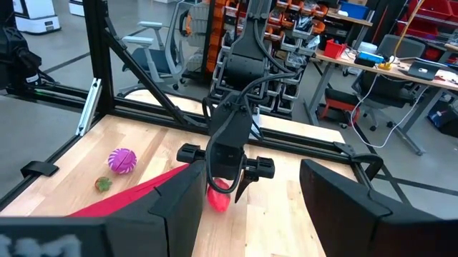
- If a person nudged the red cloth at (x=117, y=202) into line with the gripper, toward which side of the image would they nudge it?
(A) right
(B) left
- A
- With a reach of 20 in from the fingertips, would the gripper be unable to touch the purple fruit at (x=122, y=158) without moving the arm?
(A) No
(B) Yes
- A
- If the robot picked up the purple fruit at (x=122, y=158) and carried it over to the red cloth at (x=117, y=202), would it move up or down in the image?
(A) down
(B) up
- A
